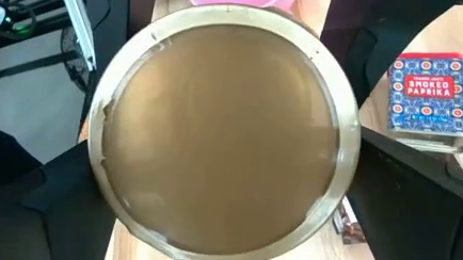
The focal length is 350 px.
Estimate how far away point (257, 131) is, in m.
0.07
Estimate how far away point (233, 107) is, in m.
0.07
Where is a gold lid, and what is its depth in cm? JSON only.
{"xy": [224, 143], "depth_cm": 7.5}
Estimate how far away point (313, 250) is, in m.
0.32
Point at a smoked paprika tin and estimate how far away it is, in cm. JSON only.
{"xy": [432, 101], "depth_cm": 30.1}
